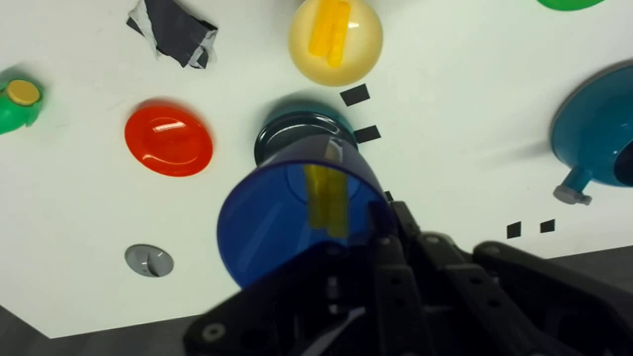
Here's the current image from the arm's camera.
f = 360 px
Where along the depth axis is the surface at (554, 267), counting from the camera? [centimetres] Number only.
11.3
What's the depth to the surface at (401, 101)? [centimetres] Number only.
38.4
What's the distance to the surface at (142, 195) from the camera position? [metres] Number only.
0.481
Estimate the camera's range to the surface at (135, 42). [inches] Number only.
13.9
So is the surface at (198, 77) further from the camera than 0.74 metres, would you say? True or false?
false
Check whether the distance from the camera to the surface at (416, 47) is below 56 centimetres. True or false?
true
